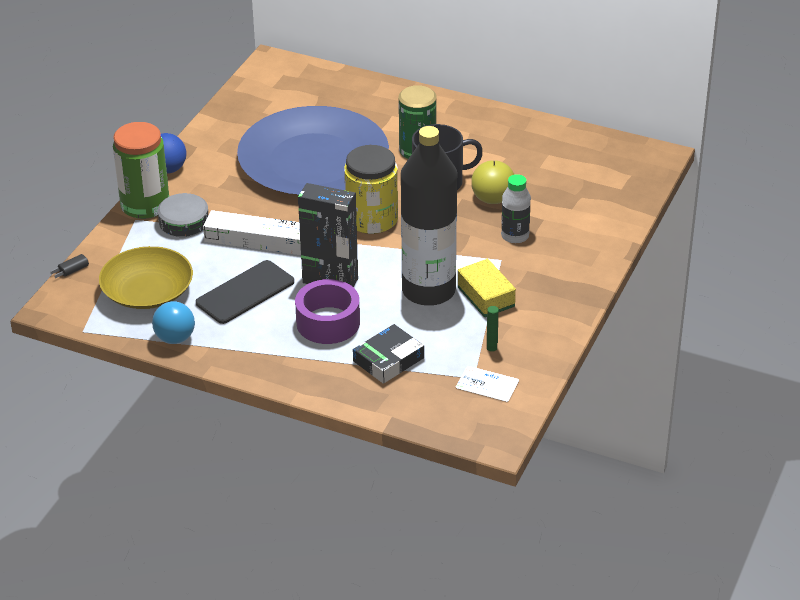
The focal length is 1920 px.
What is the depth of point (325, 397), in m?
2.932
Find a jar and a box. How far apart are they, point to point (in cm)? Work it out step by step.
Jar: pixel (373, 187), depth ~ 316.7 cm
Box: pixel (388, 353), depth ~ 296.5 cm
Difference across the image ~ 26.9 cm
Depth difference = 316.7 - 296.5 = 20.2 cm
Straight-line distance = sqrt(difference across the image**2 + depth difference**2) = sqrt(26.9**2 + 20.2**2) = 33.6 cm
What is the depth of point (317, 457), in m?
3.986
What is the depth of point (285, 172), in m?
3.365
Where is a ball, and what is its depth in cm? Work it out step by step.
Location: (173, 322)
Edges: (152, 323), (194, 323)
Apparent size = 194 - 152 = 42 px
Actual size ~ 6.5 cm
Depth = focal length * actual size / apparent size = 1920 * 6.5 / 42 = 297.1 cm
